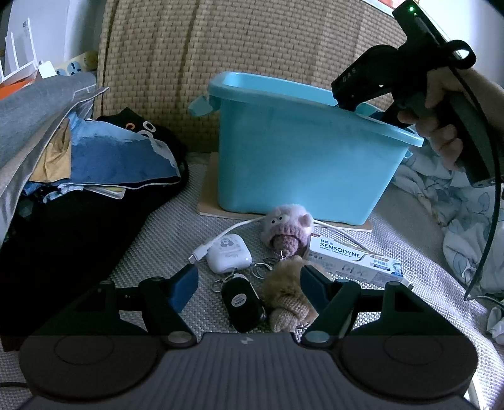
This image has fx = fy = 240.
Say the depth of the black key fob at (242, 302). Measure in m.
about 0.178m
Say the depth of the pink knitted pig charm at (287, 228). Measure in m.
about 0.229m
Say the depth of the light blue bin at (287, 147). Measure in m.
about 0.236m
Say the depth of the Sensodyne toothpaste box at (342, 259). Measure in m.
about 0.227m
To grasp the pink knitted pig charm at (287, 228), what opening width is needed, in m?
about 0.051m
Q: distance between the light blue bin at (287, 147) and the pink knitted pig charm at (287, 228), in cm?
about 8.3cm
